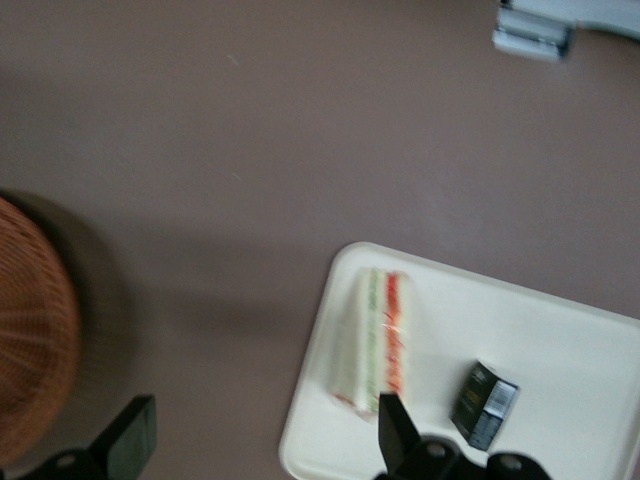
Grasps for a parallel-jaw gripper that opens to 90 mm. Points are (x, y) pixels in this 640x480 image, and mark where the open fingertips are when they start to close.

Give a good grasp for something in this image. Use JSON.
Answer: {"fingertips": [[447, 395], [512, 410]]}

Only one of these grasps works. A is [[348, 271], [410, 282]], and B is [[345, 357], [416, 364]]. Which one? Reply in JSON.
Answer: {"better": "B", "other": "slips"}

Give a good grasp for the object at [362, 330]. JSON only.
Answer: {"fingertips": [[341, 354], [419, 358]]}

